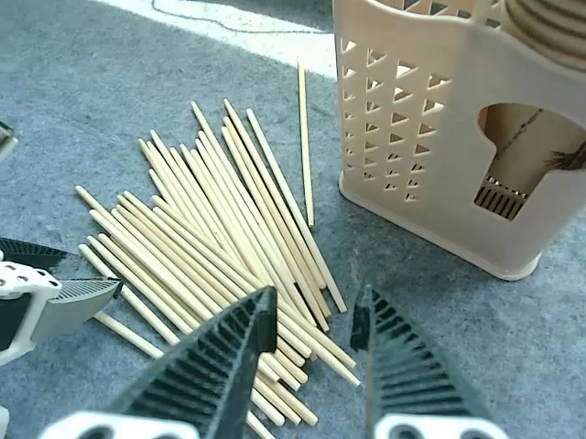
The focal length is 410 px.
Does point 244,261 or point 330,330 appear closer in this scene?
point 330,330

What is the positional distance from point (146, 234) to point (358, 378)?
17.6 cm

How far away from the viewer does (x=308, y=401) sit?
237 millimetres

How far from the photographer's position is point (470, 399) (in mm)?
82

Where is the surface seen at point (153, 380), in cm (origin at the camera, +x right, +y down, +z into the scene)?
(-3.1, 3.3, 8.4)

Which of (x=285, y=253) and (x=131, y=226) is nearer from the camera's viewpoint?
(x=285, y=253)

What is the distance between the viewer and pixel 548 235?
8.57 inches

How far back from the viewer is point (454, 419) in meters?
0.076

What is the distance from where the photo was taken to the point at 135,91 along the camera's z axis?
0.388 metres

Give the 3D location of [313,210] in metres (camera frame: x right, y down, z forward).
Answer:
(0.007, -0.007, 0.303)

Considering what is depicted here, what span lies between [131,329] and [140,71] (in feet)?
0.847

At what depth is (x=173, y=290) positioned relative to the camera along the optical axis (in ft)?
0.894

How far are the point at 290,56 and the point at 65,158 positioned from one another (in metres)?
0.221

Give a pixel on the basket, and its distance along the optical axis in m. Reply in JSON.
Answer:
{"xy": [439, 120], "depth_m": 0.195}

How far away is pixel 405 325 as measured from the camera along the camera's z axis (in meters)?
0.109

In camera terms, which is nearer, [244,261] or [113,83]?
[244,261]

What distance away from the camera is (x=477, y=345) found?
0.802ft

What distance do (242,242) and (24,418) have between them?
0.543 feet

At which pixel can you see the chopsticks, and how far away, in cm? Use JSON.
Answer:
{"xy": [215, 233], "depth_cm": 29.3}
